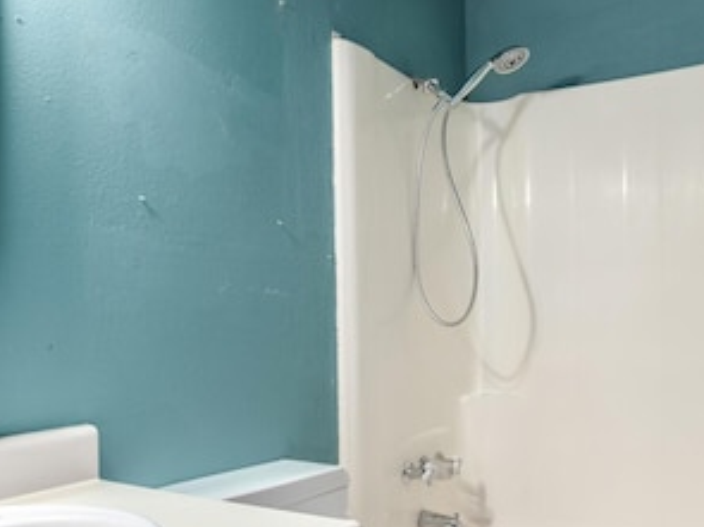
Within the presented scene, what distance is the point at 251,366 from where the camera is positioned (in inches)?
63.6

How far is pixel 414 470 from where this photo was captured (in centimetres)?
211

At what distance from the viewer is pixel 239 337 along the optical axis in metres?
1.59

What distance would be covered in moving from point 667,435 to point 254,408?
1.37 m

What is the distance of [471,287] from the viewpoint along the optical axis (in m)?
2.55

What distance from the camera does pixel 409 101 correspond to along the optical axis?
7.38 ft

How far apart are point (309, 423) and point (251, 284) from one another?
41 centimetres

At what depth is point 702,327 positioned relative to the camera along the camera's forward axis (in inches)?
87.3

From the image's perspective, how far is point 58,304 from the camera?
3.96ft

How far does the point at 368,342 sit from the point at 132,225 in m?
0.82

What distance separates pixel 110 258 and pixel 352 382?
32.1 inches

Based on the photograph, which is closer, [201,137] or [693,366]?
[201,137]

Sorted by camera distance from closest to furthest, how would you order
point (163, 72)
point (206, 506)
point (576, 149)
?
point (206, 506), point (163, 72), point (576, 149)

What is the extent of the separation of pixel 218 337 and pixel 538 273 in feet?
4.44

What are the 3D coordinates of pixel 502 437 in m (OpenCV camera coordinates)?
(0.52, 0.60, 2.47)

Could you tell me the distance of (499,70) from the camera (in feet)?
7.11

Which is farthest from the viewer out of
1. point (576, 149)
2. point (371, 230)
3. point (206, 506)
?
point (576, 149)

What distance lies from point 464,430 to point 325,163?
3.69 feet

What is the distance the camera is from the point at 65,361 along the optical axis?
121 centimetres

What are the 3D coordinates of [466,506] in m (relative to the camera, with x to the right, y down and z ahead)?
(0.38, 0.82, 2.40)

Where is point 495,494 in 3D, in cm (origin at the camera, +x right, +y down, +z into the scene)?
(49, 80, 244)

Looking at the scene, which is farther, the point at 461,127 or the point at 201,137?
the point at 461,127

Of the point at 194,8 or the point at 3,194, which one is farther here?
the point at 194,8
